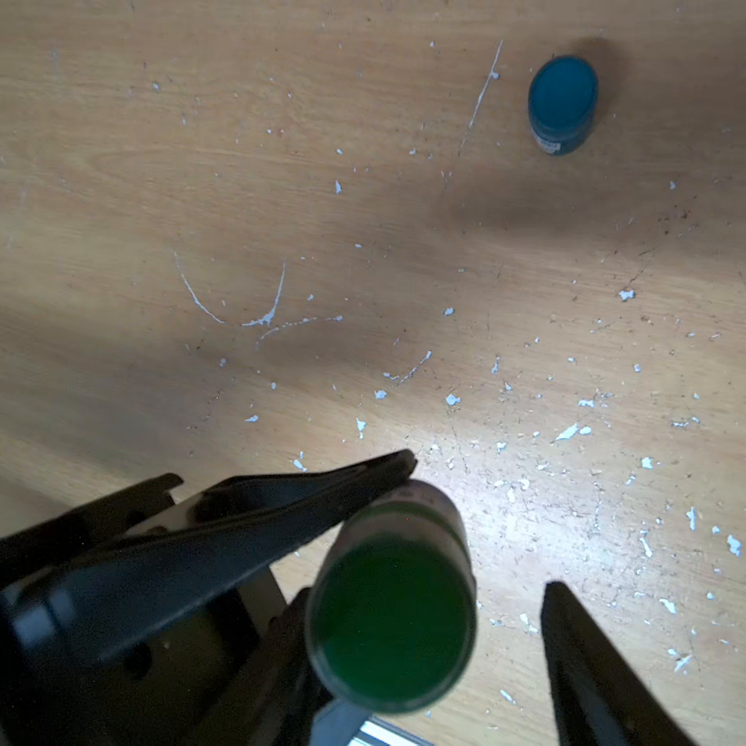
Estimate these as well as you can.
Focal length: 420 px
Operator: You're trying to reach the small teal-blue jar at (562, 97). Move left or right?
Robot: right
